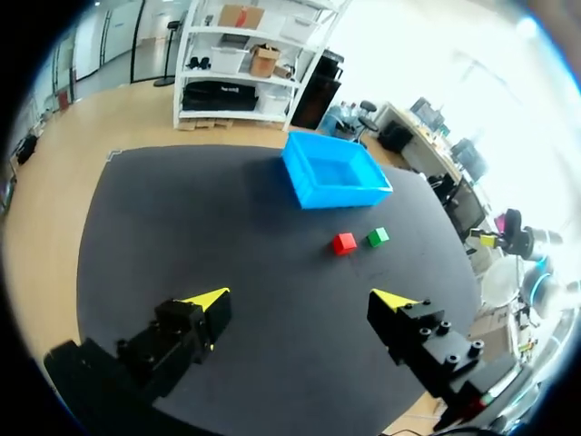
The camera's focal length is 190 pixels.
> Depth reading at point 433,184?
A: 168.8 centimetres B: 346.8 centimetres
A
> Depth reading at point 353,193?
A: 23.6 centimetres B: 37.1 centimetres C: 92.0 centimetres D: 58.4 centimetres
B
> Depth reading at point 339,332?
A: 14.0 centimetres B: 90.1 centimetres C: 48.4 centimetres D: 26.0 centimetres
D
